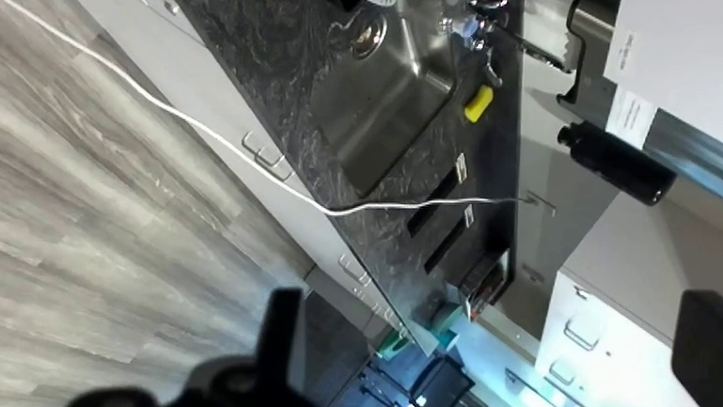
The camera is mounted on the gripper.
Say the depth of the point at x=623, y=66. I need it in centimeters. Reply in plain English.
The point at x=623, y=66 is at a depth of 92.9 centimeters.

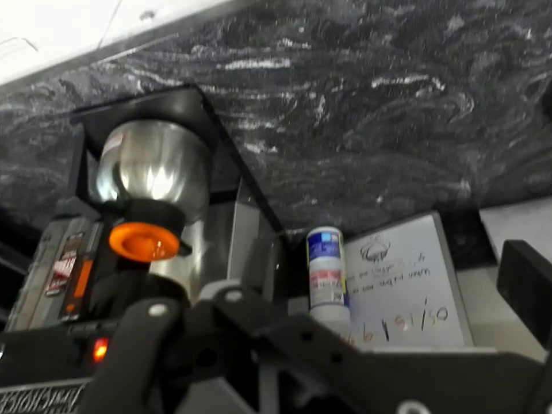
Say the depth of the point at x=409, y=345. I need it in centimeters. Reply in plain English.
The point at x=409, y=345 is at a depth of 76.4 centimeters.

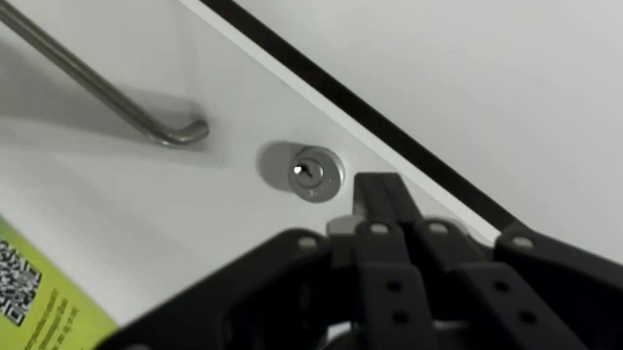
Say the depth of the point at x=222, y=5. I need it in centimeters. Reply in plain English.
The point at x=222, y=5 is at a depth of 24.6 centimeters.

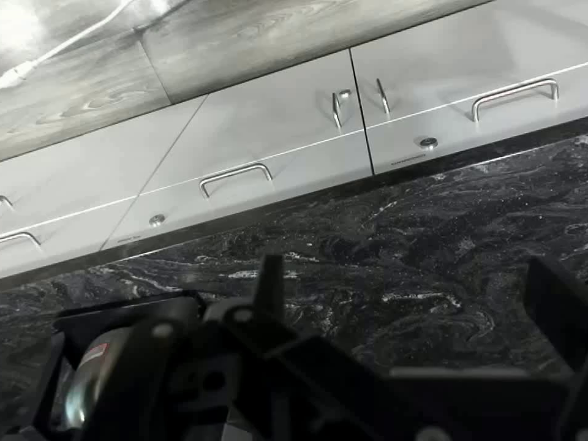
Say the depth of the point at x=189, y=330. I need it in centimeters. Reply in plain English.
The point at x=189, y=330 is at a depth of 11.5 centimeters.

